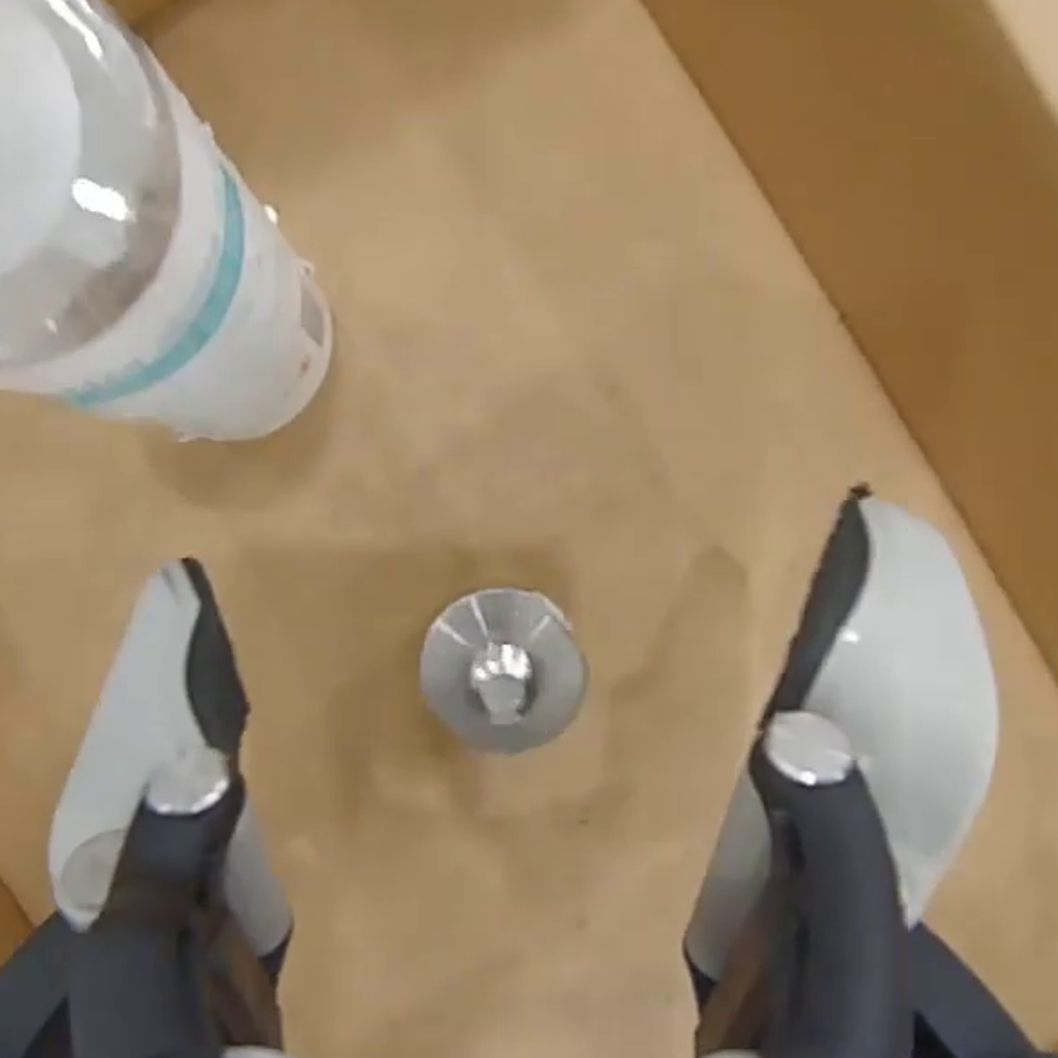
For the small metal disc near (501,668), the width is 0.023 m.
The picture puts the small metal disc near (501,668) at a depth of 0.124 m.
